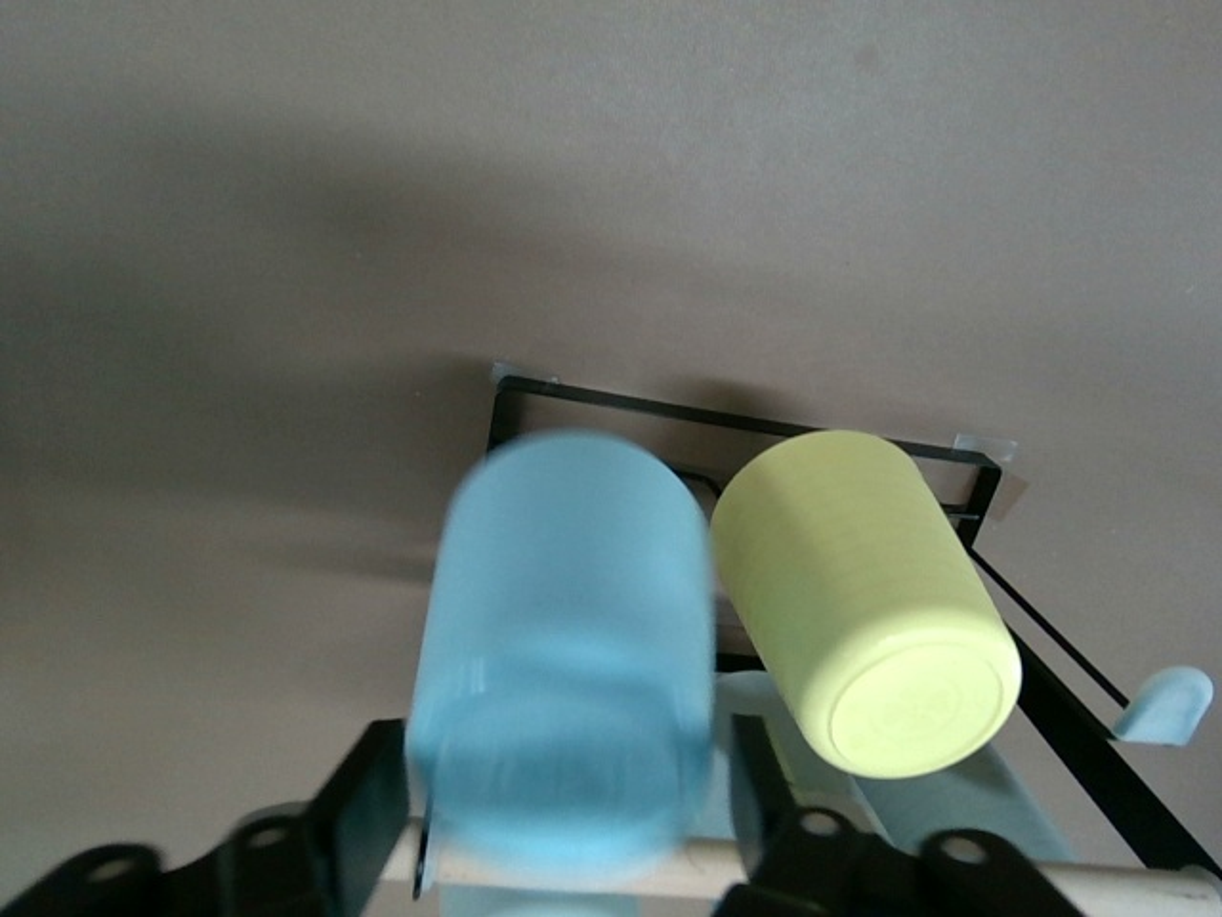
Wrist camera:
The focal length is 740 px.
Let's figure out how wide the light blue cup is.
Answer: roughly 59 mm
How far is the light blue cup from where the picture was taken?
Answer: roughly 133 mm
From end to end, how long is the light blue cup?
Answer: roughly 100 mm
